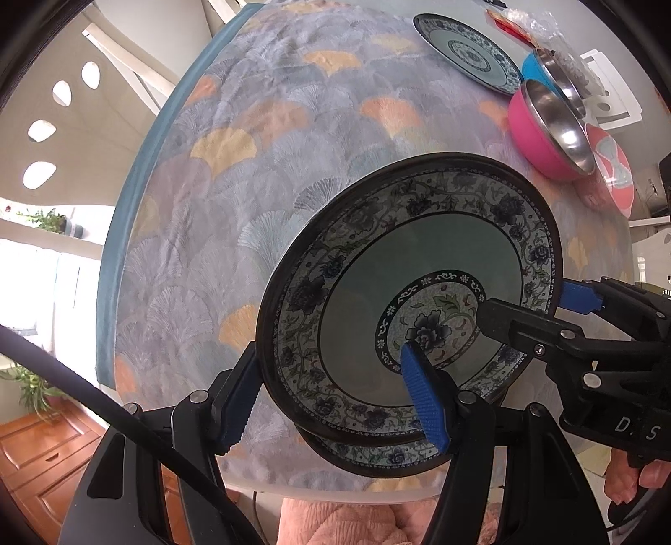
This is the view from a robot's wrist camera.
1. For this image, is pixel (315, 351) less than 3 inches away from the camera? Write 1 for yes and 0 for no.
0
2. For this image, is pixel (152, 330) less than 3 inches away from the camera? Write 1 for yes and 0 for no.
0
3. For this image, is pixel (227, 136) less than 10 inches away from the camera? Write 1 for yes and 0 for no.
1
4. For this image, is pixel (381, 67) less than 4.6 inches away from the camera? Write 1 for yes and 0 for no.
0
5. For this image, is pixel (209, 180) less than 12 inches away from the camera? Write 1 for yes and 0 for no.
1
